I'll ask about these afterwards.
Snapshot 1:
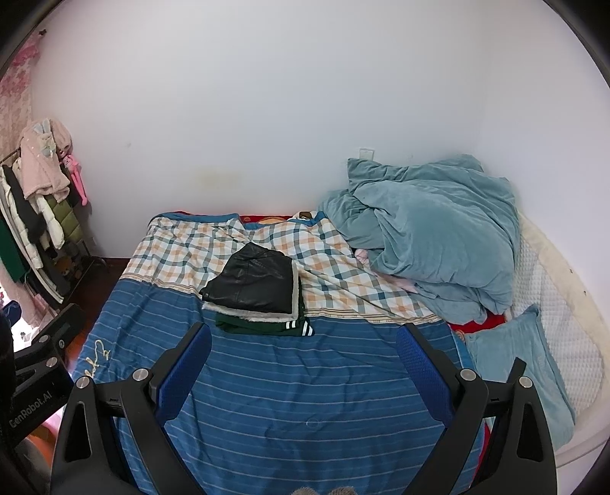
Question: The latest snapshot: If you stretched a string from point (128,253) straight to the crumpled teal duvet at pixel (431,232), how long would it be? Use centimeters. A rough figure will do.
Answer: About 197 cm apart.

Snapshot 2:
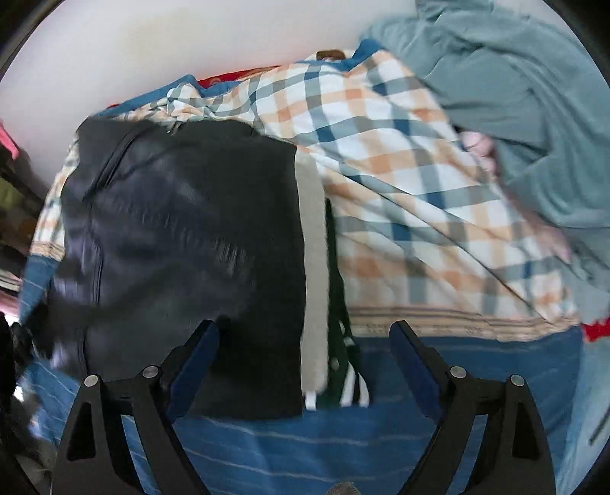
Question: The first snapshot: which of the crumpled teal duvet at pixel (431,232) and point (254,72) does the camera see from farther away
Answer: Point (254,72) is further away.

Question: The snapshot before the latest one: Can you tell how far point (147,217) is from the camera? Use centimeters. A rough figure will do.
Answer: 131 cm from the camera.

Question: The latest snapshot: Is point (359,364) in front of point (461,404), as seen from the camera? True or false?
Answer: False

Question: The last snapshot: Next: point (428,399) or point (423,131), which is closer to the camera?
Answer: That's point (428,399).

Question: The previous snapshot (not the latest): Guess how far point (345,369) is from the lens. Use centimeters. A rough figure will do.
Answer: 64 cm, roughly.

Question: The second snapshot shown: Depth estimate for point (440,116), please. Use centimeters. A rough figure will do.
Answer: About 24 cm from the camera.

